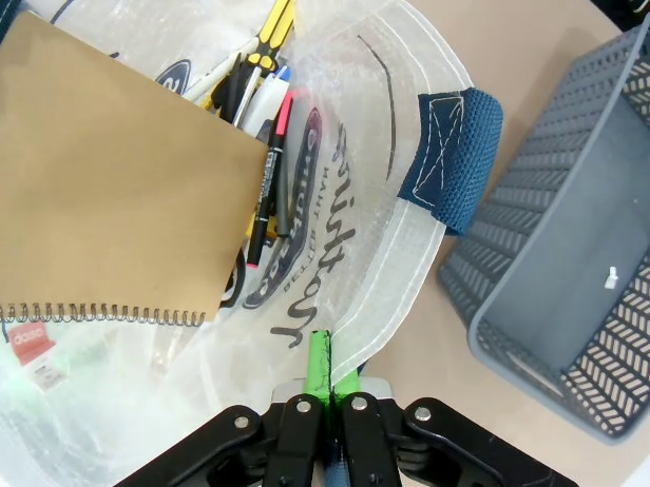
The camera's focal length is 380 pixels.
Looking through the camera, point <469, 453> is about 7.8 cm away.
The direct distance between point <289, 333> and point <469, 453> works out to 12.5 cm.
Point <289, 333> sits 19.1 cm from the camera.
Out of point <568, 297> and point <299, 363>, the one further from the camera is point <568, 297>.
In the real scene, point <157, 311> and point <342, 151> are separated by 18.1 cm, point to point.
Relative to the camera, point <453, 423> sits at a depth of 8.9 cm.
